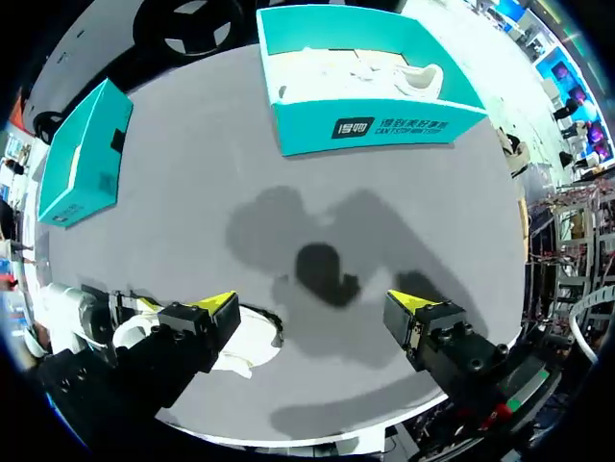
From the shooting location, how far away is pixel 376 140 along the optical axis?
0.32 meters

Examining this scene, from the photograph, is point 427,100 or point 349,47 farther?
point 349,47

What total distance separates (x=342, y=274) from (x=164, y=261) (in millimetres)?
316

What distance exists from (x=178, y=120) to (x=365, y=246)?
0.45 meters

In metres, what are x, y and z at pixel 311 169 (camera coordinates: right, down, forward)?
(0.000, -0.085, 0.328)

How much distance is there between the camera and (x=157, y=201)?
0.31 m

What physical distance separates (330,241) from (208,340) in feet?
0.85

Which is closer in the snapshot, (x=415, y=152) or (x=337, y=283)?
(x=337, y=283)

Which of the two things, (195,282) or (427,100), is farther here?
(195,282)

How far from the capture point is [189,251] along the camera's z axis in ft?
0.99

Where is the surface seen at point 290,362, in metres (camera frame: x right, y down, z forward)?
(-0.036, 0.240, 0.288)

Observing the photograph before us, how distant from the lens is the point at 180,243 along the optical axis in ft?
0.99

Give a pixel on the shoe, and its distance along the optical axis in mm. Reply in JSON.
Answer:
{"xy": [252, 349], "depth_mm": 237}

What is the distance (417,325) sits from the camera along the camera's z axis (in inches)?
2.98

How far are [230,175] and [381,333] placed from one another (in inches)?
14.83

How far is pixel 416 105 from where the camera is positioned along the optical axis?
21.6cm

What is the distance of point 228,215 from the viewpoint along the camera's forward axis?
0.31 meters

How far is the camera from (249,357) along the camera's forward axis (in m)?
0.23
